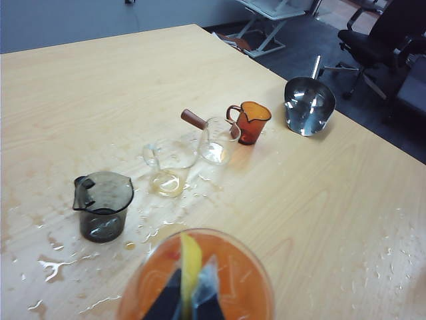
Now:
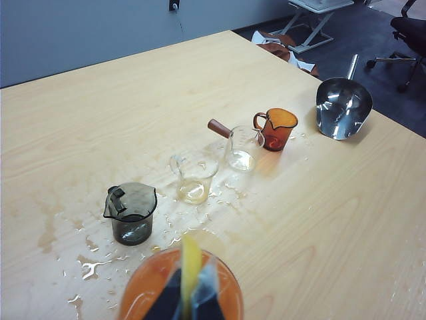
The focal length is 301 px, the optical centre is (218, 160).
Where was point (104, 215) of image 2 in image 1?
[74, 207]
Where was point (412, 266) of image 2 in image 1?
[380, 255]
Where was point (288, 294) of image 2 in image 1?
[270, 286]
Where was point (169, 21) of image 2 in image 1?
[125, 12]
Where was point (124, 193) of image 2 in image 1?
[93, 183]
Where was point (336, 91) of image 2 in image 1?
[301, 90]
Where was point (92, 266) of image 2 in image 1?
[56, 266]
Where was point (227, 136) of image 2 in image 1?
[202, 127]
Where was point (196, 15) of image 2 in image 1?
[153, 10]
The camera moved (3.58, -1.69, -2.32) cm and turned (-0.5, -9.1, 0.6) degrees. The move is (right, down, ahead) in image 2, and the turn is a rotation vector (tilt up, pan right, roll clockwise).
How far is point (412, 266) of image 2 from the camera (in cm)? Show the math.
Same point in image 1: (380, 255)
Lens distortion: small
Corrected for the turn = (380, 255) rotated by (0.5, 9.1, -0.6) degrees = (449, 260)
Disparity in x = 449 - 412 = 37 px
Pixels from centre = 449 - 218 = 231 px
Depth = (focal length * move right - pixels from centre * move ahead) / disparity = (301 * 3.58 - 231 * (-2.32)) / 37 = (1077.58 - (-535.92)) / 37 = 1613.5 / 37 = 43.6 cm
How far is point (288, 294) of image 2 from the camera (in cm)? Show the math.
Same point in image 1: (270, 286)
Lens distortion: small
Corrected for the turn = (270, 286) rotated by (0.5, 9.1, -0.6) degrees = (322, 287)
Disparity in x = 322 - 288 = 34 px
Pixels from centre = 322 - 218 = 104 px
Depth = (focal length * move right - pixels from centre * move ahead) / disparity = (301 * 3.58 - 104 * (-2.32)) / 34 = (1077.58 - (-241.28)) / 34 = 1318.86 / 34 = 38.8 cm
